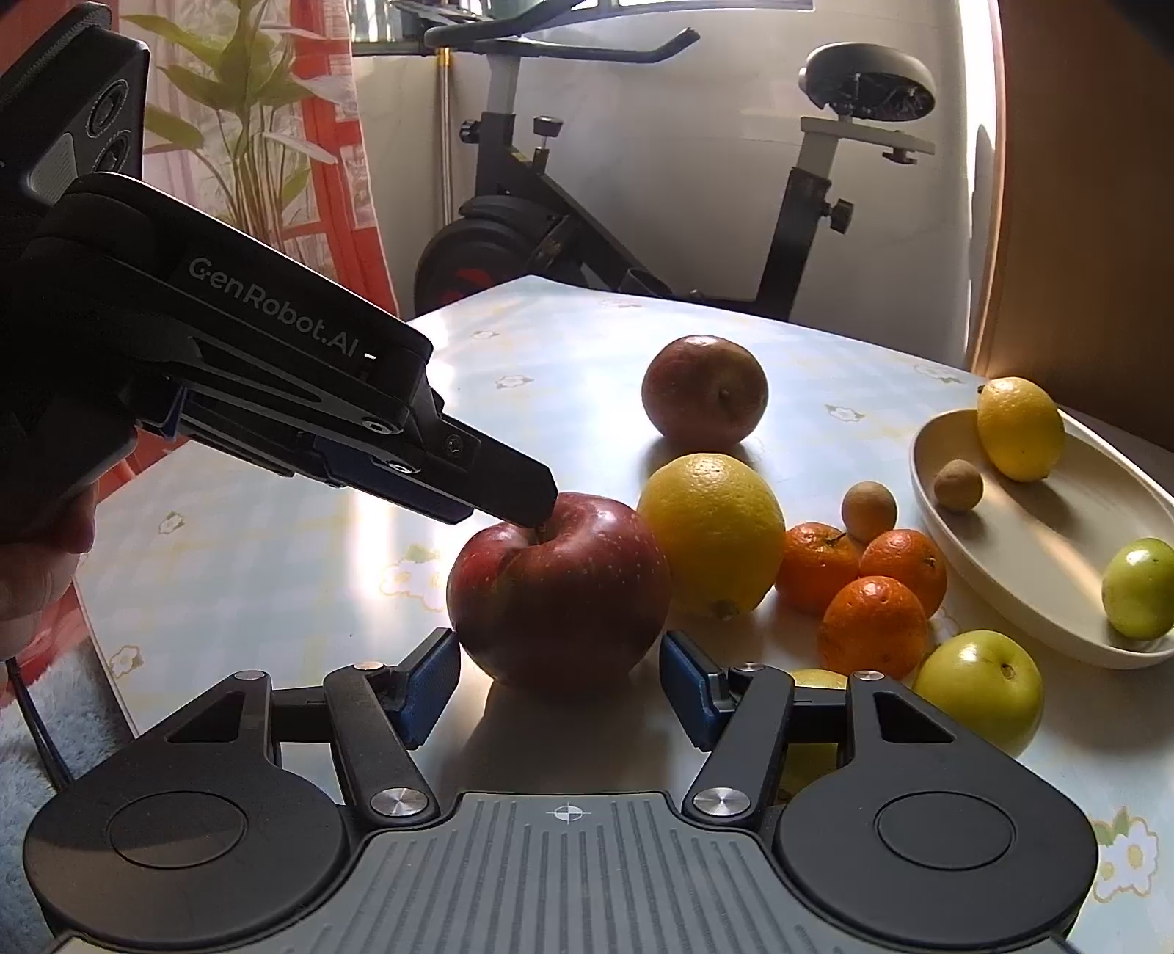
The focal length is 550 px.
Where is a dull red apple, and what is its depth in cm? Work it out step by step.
Pixel: (704, 388)
Endpoints: (662, 349), (746, 436)
Apparent size = √((746 − 662)² + (436 − 349)²) = 121 px
Actual size ≈ 6.2 cm
Depth = focal length × actual size ÷ apparent size = 550 × 6.2 ÷ 121 = 28.2 cm
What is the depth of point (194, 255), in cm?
6.8
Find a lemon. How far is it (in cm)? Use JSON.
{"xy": [1020, 430], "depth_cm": 21.3}
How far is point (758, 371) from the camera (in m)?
0.263
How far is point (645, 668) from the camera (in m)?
0.180
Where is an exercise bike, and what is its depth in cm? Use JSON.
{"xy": [582, 225], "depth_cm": 86.5}
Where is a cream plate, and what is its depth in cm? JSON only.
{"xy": [1028, 543], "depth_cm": 19.7}
